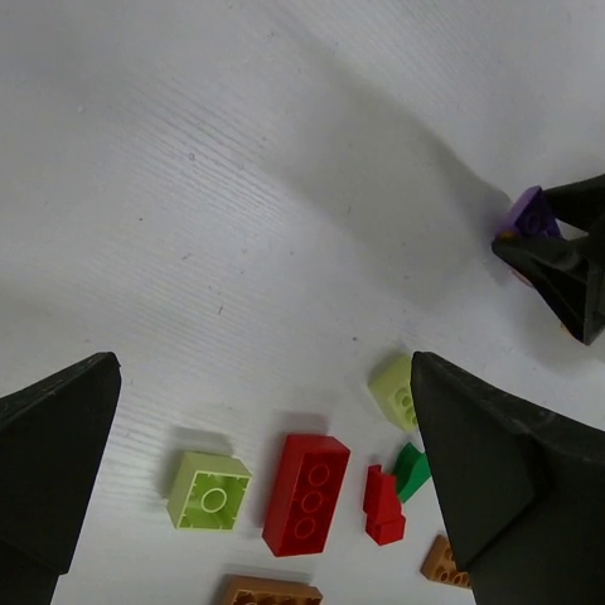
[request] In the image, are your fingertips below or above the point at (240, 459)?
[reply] Above.
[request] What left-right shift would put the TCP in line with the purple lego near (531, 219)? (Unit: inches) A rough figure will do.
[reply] Right 6 in.
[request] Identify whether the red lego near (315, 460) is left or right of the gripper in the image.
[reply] Right.
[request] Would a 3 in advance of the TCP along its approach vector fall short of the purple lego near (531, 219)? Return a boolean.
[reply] True
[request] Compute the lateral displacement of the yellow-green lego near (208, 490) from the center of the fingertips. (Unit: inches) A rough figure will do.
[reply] Left 1 in.
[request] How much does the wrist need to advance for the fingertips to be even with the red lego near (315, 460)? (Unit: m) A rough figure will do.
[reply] Roughly 0.02 m.
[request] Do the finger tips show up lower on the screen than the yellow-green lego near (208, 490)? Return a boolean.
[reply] False.
